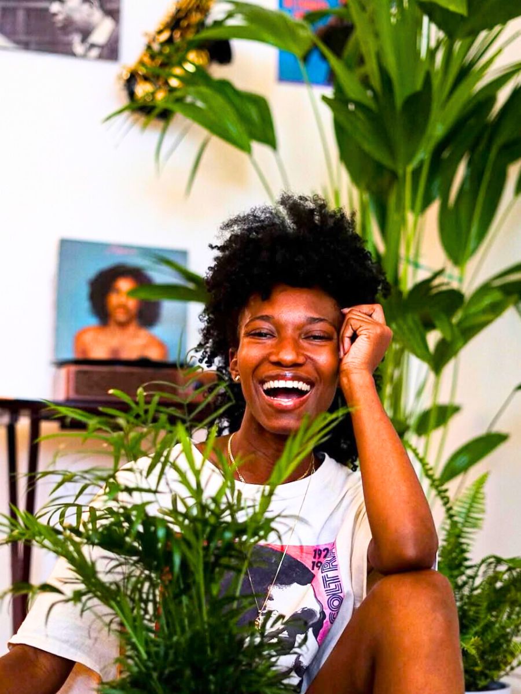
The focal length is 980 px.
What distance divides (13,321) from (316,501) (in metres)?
1.37

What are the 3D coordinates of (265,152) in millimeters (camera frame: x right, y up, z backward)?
(16, 550, -2766)

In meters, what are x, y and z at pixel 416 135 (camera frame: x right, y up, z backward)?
(0.31, 0.43, -1.97)

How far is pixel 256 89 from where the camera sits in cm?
276

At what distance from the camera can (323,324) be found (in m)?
1.41

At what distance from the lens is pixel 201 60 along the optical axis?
8.78ft

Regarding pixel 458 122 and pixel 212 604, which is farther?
pixel 458 122

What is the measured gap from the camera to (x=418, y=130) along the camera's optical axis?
197 cm

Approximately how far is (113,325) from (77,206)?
337 millimetres

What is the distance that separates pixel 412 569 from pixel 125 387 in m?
1.19

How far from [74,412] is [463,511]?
3.68ft

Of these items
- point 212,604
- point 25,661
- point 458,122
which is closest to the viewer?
point 212,604

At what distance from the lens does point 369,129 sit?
6.56 feet

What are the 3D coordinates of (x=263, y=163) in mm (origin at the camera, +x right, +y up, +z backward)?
(9, 518, -2762)

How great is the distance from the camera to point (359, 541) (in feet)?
4.39

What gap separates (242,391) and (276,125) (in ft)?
4.88

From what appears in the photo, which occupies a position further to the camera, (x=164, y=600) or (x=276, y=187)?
(x=276, y=187)

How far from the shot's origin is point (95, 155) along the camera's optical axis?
2602 mm

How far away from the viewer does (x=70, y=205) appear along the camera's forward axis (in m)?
2.57

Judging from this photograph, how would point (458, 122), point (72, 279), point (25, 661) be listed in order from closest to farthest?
1. point (25, 661)
2. point (458, 122)
3. point (72, 279)

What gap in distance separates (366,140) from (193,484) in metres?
0.96

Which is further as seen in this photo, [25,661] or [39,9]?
[39,9]

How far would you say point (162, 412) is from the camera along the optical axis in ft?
3.65
